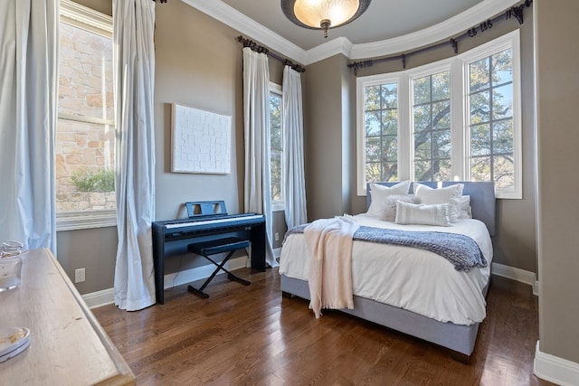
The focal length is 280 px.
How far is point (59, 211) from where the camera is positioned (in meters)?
2.32

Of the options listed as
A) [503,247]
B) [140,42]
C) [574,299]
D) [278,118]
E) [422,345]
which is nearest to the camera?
[574,299]

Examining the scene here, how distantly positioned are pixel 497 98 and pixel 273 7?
9.44ft

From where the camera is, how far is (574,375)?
1.46m

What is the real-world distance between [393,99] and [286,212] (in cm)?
236

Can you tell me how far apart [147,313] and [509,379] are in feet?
8.42

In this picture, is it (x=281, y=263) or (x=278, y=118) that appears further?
(x=278, y=118)

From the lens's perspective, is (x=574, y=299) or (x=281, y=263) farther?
(x=281, y=263)

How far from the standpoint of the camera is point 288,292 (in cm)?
268

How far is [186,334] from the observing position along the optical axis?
6.69 feet

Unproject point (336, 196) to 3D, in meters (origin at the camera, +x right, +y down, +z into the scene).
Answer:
(0.72, 0.06, 4.33)

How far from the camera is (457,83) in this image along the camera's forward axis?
3678mm

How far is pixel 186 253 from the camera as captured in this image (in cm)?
309

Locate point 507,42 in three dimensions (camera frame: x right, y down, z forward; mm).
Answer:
(2476, -1712, 3184)

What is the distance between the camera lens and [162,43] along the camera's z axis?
2.90 meters

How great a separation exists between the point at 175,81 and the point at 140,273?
1.99 meters

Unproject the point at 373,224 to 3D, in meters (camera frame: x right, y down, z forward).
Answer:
(0.89, 0.34, 2.99)

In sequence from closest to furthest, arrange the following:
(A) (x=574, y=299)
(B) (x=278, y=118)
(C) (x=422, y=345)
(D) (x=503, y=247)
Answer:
(A) (x=574, y=299), (C) (x=422, y=345), (D) (x=503, y=247), (B) (x=278, y=118)

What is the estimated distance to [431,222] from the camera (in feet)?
9.50

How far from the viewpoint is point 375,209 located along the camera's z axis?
12.0ft

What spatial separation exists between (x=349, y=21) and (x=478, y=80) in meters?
2.39

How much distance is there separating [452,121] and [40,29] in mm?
4340

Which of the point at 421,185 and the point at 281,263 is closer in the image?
the point at 281,263
